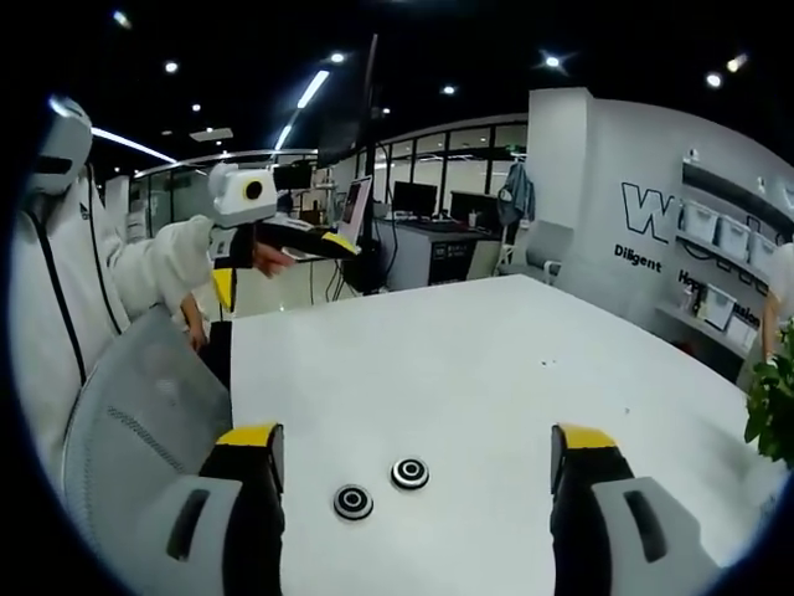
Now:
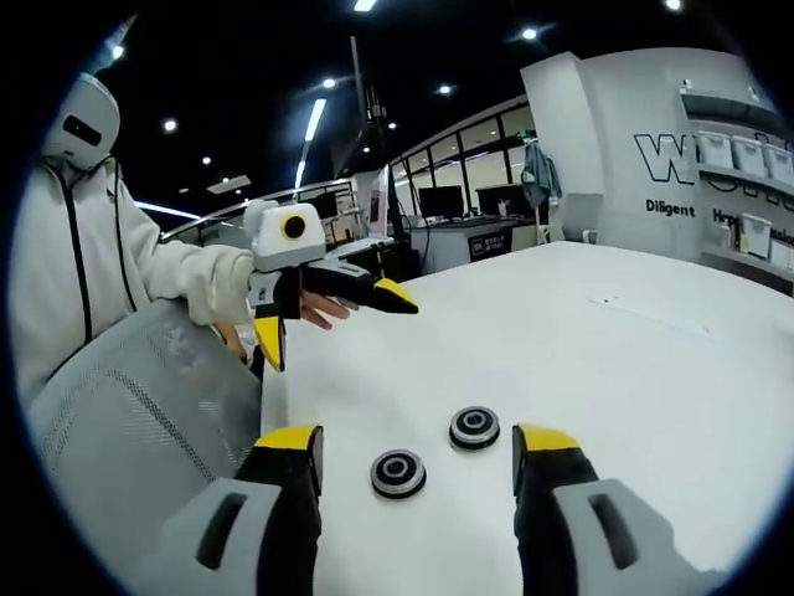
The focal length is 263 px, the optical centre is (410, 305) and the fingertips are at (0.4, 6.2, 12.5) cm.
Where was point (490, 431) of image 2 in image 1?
[422, 478]
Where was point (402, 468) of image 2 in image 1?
[357, 500]
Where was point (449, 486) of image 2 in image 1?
[390, 514]
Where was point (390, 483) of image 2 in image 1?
[348, 510]
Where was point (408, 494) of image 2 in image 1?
[362, 517]
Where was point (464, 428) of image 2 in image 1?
[403, 474]
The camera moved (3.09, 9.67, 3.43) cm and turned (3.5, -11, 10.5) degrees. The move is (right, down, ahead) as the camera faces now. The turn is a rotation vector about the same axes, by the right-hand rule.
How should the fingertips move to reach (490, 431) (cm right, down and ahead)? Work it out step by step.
In image 1: (422, 478)
Lens distortion: too large to triangulate
Depth by eye ≈ 19.1 cm
Right of the camera ≈ 6.6 cm
Down from the camera ≈ 10.3 cm
From the fingertips = (right, down, depth) - fingertips = (6.6, 10.3, 19.1) - (0.4, 6.2, 12.5) = (6.2, 4.1, 6.6) cm
Would closing now pinch that exact spot? no
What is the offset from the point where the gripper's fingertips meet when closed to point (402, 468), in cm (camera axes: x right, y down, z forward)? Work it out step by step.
In image 1: (357, 500)
Lens distortion: too large to triangulate
Depth by eye ≈ 17.0 cm
Right of the camera ≈ -0.6 cm
Down from the camera ≈ 12.3 cm
From the fingertips = (right, down, depth) - fingertips = (-0.6, 12.3, 17.0) - (0.4, 6.2, 12.5) = (-1.0, 6.1, 4.5) cm
Would closing now pinch that exact spot? no
